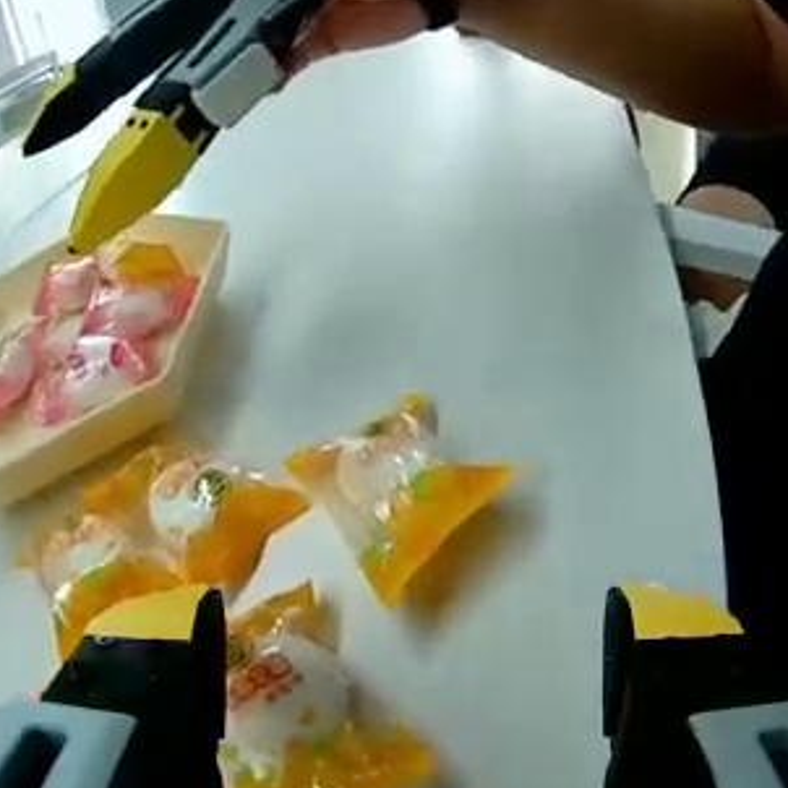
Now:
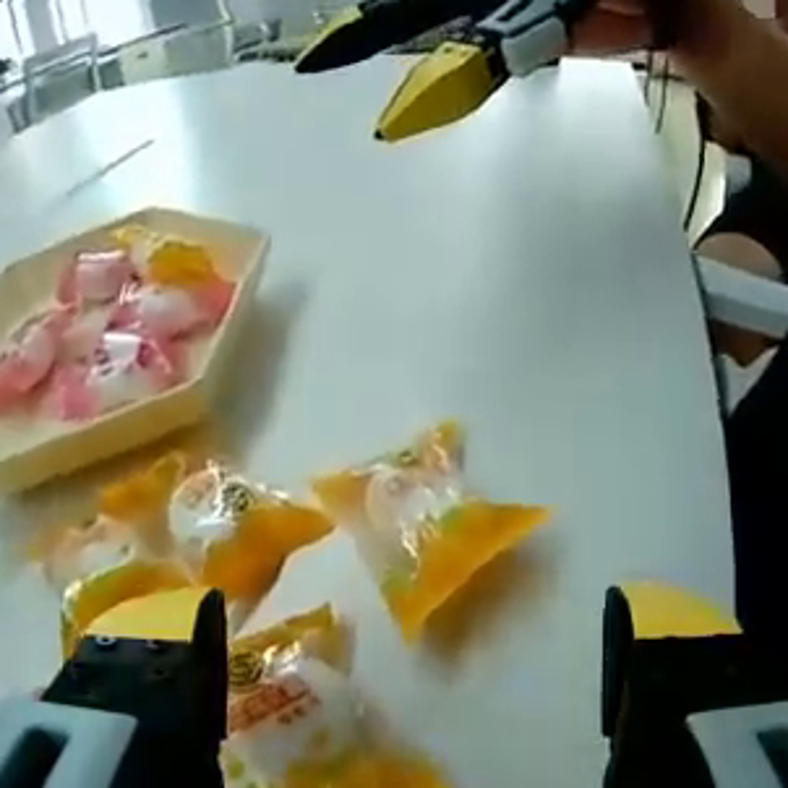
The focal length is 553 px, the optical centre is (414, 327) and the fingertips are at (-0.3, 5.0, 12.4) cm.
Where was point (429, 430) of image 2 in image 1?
[398, 401]
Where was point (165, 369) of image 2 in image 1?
[138, 366]
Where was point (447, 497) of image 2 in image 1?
[415, 462]
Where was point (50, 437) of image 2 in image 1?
[33, 445]
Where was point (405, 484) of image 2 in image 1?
[374, 453]
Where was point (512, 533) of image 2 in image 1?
[483, 493]
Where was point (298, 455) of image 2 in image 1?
[269, 437]
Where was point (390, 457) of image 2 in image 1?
[358, 429]
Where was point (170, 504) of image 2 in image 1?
[150, 498]
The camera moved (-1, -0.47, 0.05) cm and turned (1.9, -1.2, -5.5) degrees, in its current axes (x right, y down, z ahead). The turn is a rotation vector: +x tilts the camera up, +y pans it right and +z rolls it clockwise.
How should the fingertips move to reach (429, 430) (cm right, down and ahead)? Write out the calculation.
Match in image 1: (398, 401)
Lens distortion: small
Without the rotation = (398, 401) rotated by (-1.9, 1.2, 5.5) degrees = (402, 418)
Parallax in x = 402 − 429 = -27 px
Pixels from centre = 402 − 414 = -12 px
Depth = (focal length × move right − pixels from centre × move ahead) / parallax = (553 × (-1) − (-12) × 0.05) / (-27) = (-553 − (-0.6)) / (-27) = -552.4 / (-27) = 20.5 cm
Right of the camera = (x − centre x) × depth / focal length = (429 − 414) × 20.5 / 553 = 0.6 cm
Down from the camera = (y − centre y) × depth / focal length = (430 − 327) × 20.5 / 553 = 3.8 cm
Offset = (right, down, depth) − fingertips = (0.6, 3.8, 20.5) − (-0.3, 5.0, 12.4) = (0.9, -1.2, 8.1) cm
Would the fingertips close on that exact spot? no
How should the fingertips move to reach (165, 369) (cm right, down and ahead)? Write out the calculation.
Match in image 1: (138, 366)
Lens distortion: too large to triangulate
Estimated depth ≈ 20.5 cm
Right of the camera ≈ -9.9 cm
Down from the camera ≈ 1.7 cm
Offset = (right, down, depth) − fingertips = (-9.9, 1.7, 20.5) − (-0.3, 5.0, 12.4) = (-9.6, -3.3, 8.1) cm
Would the fingertips close on that exact spot? no
